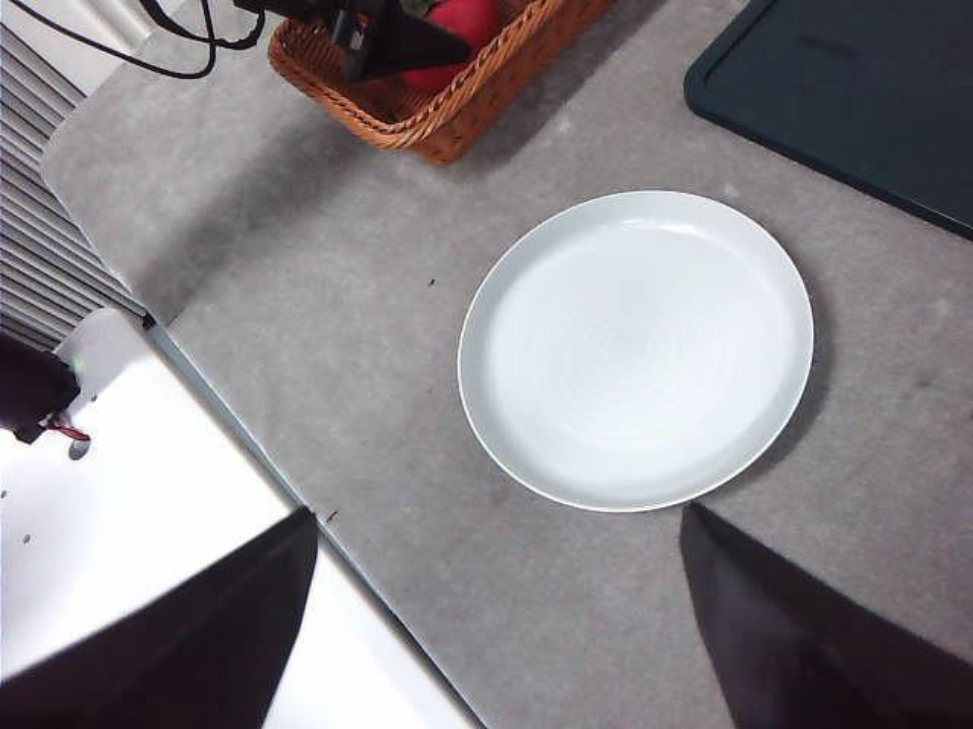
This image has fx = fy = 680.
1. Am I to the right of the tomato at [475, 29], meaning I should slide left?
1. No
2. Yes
2
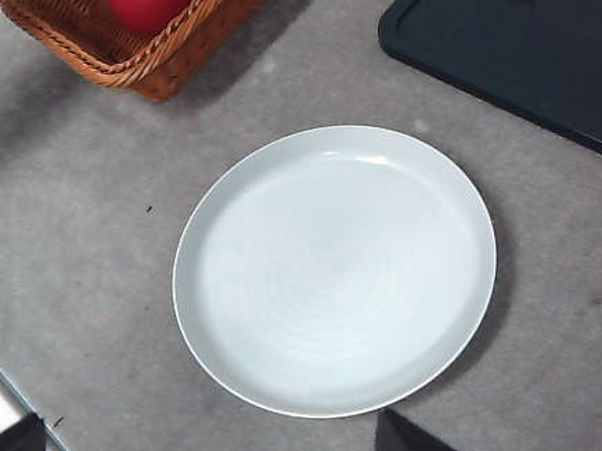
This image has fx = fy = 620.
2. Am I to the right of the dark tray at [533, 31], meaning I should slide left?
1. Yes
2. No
2
